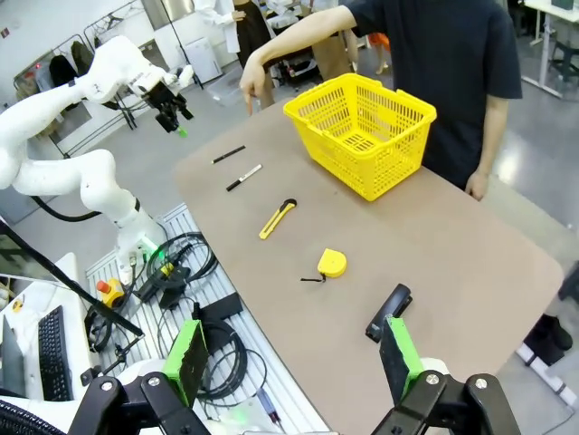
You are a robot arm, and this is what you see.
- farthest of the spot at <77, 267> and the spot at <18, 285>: spot at <18, 285>
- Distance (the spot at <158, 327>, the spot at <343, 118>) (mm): 860
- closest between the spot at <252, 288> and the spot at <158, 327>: spot at <252, 288>
